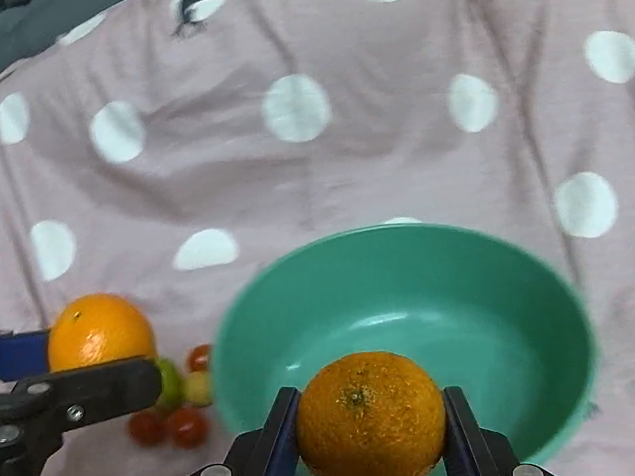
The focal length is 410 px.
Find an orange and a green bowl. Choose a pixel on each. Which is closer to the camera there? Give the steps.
Orange: pixel (371, 423), depth ~ 9.3 cm
Green bowl: pixel (460, 302), depth ~ 30.6 cm
Comparison: 9.3 < 30.6
Closer to the camera: orange
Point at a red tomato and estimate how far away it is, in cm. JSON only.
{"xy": [186, 425], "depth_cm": 23.9}
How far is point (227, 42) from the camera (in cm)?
34.5
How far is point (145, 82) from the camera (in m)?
0.344
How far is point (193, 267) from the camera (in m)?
0.393
